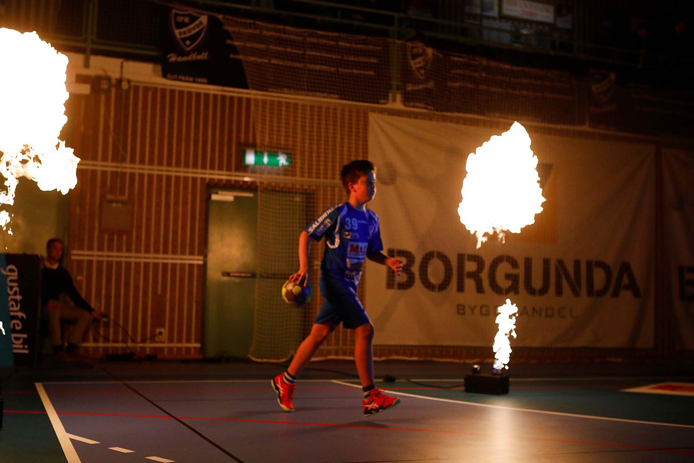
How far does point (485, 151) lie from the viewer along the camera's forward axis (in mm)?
8643

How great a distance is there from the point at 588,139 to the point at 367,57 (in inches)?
193

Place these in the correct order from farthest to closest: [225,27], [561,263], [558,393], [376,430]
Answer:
1. [561,263]
2. [225,27]
3. [558,393]
4. [376,430]

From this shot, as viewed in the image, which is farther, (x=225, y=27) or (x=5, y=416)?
(x=225, y=27)

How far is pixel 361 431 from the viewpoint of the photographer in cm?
527

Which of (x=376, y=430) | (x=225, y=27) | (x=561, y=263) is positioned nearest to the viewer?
(x=376, y=430)

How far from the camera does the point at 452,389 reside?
858 cm

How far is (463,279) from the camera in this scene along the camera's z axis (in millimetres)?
13444

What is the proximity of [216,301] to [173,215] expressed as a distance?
1611 mm

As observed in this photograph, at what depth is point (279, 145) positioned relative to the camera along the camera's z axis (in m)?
12.9

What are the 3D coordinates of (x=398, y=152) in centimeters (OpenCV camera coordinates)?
(92, -140, 1320)

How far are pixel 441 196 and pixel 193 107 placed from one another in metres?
4.66

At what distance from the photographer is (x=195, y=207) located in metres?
12.4

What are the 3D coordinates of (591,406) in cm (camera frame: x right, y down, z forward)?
(237, 169, 716)

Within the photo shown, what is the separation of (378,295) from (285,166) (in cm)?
278

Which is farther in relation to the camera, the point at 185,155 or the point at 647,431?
the point at 185,155

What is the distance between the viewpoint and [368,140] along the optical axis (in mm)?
13088

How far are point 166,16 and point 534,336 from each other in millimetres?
8609

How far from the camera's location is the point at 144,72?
1212 centimetres

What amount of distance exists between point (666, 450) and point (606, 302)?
1018cm

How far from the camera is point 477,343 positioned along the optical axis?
13393 mm

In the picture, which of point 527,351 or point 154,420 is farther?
point 527,351

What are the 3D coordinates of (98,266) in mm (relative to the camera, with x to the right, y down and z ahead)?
(-3935, 546, 11696)
